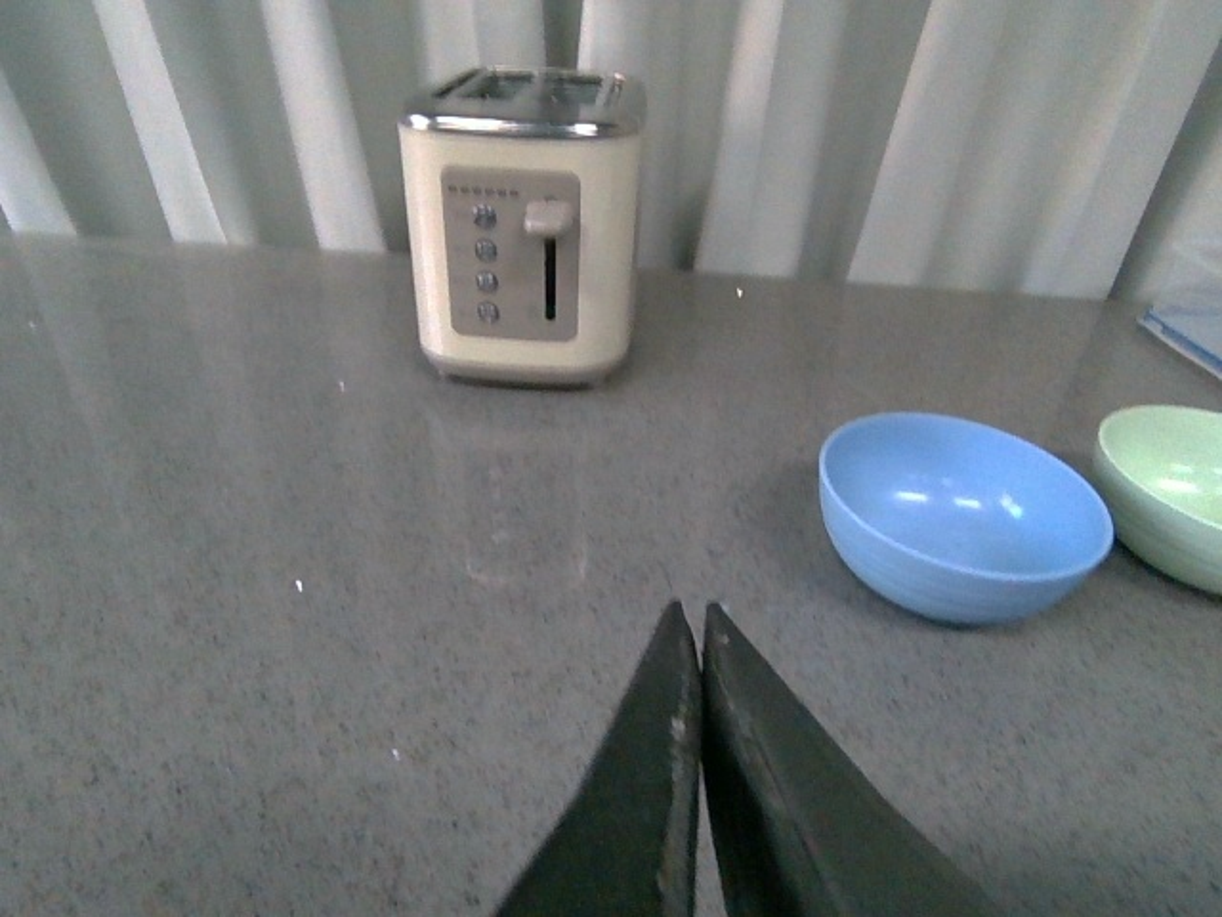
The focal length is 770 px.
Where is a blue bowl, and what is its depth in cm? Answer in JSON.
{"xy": [969, 526], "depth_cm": 40.6}
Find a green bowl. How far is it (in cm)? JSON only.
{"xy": [1156, 449], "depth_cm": 44.2}
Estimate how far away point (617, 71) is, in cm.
65.5
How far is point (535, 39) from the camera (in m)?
0.654
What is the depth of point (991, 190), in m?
0.705
